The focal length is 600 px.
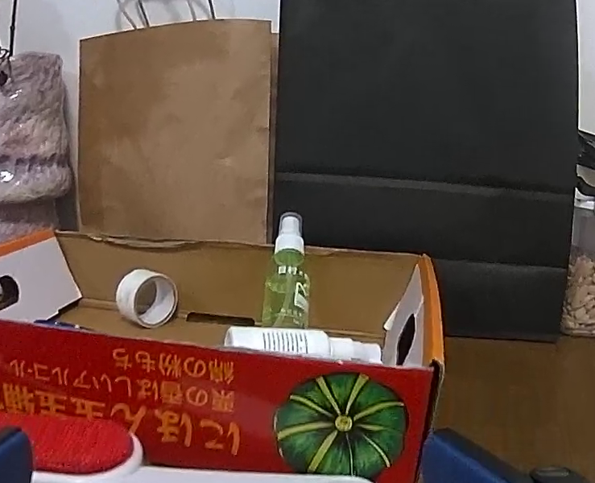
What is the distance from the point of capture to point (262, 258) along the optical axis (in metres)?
0.483

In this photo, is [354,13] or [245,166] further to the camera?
[245,166]

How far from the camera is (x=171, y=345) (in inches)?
10.25

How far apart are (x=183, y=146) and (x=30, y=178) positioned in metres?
0.152

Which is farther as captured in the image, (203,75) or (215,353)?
(203,75)

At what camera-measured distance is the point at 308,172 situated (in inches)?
19.34

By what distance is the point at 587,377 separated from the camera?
409 mm

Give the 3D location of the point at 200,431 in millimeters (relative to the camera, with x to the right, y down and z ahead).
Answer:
(-45, 89, 269)

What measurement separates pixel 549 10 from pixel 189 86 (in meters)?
0.329

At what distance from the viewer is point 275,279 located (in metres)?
0.429

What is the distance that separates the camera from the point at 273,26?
580mm

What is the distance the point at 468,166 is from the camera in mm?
475

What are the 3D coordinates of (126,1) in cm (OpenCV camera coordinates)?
(-17.7, -26.3, 59.1)

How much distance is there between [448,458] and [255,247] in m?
0.375

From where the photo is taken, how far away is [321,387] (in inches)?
9.93

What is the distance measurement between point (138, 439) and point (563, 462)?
23.0 cm

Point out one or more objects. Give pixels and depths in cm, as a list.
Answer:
- red cardboard box [148, 395]: 26.9 cm

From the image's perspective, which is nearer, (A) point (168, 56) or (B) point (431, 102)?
(B) point (431, 102)
